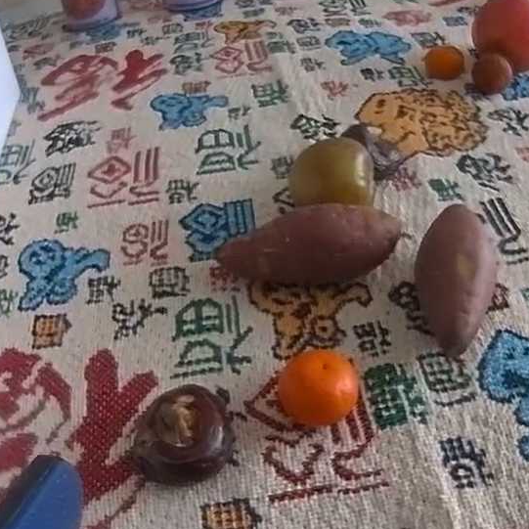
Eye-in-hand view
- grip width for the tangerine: 3.4 cm
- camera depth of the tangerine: 24.3 cm
